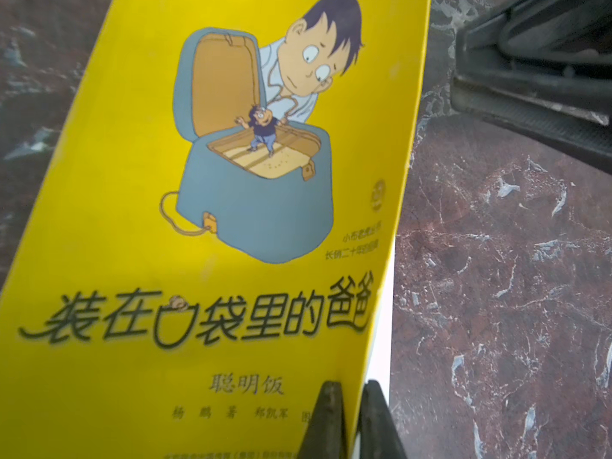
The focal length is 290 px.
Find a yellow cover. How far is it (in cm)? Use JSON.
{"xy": [188, 300], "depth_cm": 11.0}
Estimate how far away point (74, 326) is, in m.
0.099
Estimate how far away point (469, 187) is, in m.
0.198
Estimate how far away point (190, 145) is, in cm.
12.5
